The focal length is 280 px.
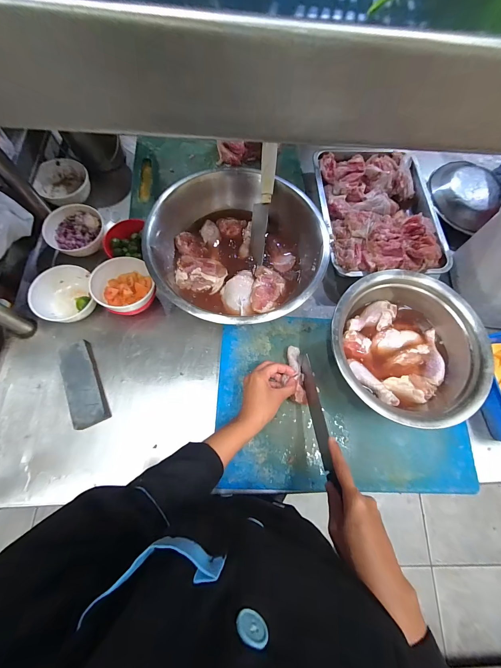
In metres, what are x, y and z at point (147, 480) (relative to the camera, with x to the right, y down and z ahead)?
(-0.124, 0.177, 0.346)

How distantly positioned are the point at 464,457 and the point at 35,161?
0.99 metres

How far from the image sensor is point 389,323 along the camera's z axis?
1.663ft

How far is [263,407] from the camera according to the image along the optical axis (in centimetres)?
42.3

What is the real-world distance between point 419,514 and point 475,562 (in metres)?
0.26

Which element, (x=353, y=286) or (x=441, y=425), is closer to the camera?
(x=441, y=425)

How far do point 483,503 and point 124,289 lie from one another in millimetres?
1636

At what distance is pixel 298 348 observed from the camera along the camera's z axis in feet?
1.67

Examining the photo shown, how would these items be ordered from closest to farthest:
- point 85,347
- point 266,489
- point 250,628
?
1. point 250,628
2. point 266,489
3. point 85,347

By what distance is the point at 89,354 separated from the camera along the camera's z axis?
50.4 centimetres

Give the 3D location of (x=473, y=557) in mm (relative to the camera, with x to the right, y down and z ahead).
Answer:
(920, 916, 1142)

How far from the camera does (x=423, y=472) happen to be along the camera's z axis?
0.46 metres

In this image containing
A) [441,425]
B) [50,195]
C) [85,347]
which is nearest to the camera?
[441,425]

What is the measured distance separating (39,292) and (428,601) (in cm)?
169.5

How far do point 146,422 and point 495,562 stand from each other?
1.58 meters

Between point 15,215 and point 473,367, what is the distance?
79.6 centimetres

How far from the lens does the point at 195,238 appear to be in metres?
0.56

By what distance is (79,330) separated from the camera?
20.97 inches

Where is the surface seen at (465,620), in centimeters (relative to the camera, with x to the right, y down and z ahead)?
(82.0, 109.1, 106.7)

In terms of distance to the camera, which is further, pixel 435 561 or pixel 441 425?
pixel 435 561

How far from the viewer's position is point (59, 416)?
1.589 feet

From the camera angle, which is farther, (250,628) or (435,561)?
(435,561)

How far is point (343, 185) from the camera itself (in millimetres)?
633
